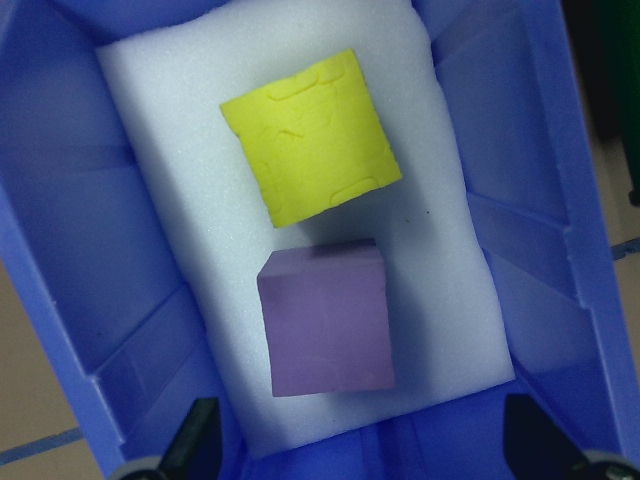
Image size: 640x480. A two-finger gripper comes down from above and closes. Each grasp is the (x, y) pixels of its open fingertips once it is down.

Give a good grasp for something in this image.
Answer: [[251, 319], [402, 302]]

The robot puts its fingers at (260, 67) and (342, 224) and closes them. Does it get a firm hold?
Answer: Yes

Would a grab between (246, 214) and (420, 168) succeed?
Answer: Yes

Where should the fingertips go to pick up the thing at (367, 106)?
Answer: [[239, 175], [393, 110]]

